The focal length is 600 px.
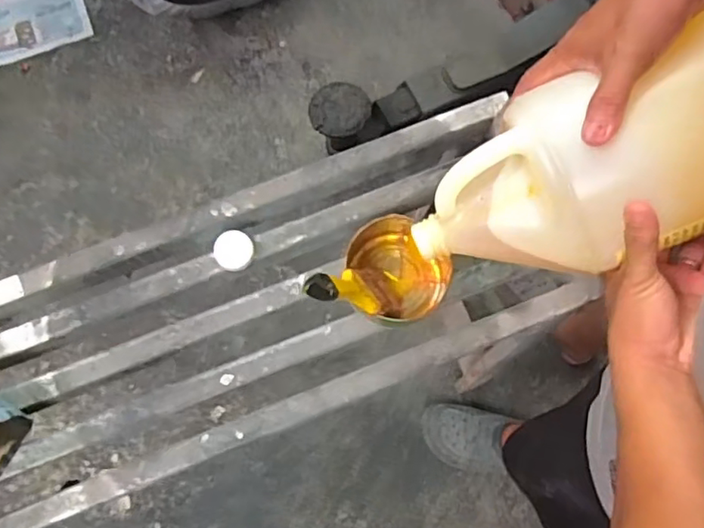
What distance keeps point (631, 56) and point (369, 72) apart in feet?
3.567

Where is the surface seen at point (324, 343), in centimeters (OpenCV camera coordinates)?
(-2.8, 8.0, 59.6)

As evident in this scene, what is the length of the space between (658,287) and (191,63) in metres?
1.275

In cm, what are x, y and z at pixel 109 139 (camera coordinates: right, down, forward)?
(-57.4, -29.4, 140.1)

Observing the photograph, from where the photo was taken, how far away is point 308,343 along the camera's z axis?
0.598m

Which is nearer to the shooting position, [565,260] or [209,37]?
[565,260]

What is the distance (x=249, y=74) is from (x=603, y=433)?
1194 millimetres

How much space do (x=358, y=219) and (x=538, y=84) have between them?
0.226m

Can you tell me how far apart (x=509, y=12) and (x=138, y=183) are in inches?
38.69

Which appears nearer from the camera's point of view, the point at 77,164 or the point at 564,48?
the point at 564,48

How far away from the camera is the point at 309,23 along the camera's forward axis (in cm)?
146.3

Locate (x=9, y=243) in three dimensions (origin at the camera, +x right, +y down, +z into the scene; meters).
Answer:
(-0.748, -0.045, 1.289)

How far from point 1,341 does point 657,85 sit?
628 millimetres

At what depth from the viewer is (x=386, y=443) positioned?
48.38 inches

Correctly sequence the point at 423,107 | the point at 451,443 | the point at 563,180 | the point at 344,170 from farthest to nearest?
the point at 423,107 → the point at 451,443 → the point at 344,170 → the point at 563,180

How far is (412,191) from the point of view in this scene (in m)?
0.640

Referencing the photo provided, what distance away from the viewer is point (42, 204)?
1349 millimetres

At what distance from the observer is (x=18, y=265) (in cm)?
127.9

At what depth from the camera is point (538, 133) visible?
0.444 meters

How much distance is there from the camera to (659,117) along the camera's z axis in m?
0.420

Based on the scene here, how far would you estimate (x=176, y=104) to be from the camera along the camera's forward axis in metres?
1.419

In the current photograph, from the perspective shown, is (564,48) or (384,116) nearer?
(564,48)

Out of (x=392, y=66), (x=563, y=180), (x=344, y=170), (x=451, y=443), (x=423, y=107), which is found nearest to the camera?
(x=563, y=180)
